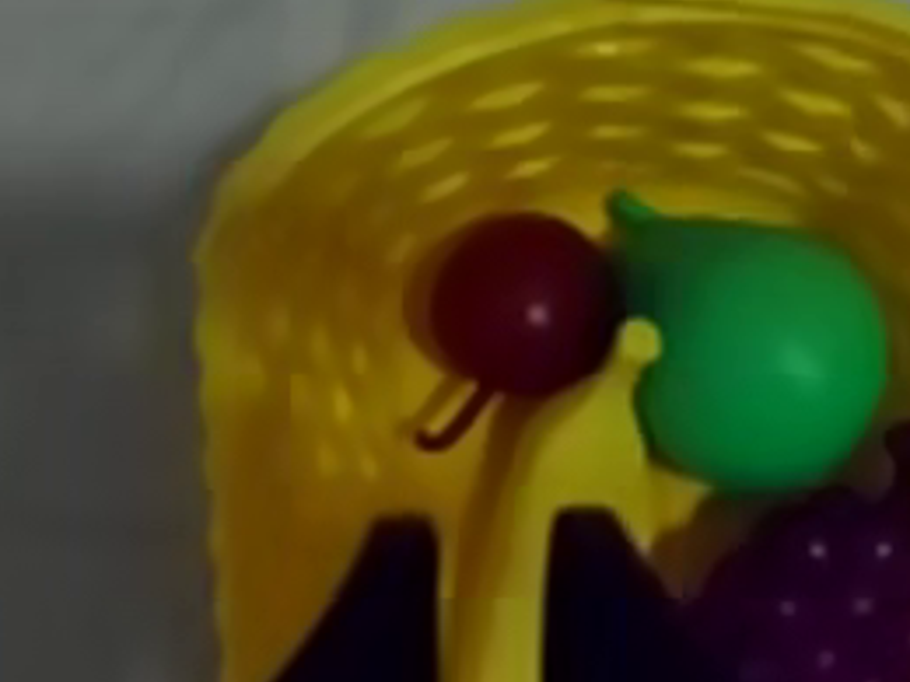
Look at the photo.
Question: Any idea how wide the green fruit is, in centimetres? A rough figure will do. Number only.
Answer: 5

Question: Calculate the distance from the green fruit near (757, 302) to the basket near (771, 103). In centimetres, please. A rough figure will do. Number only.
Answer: 5

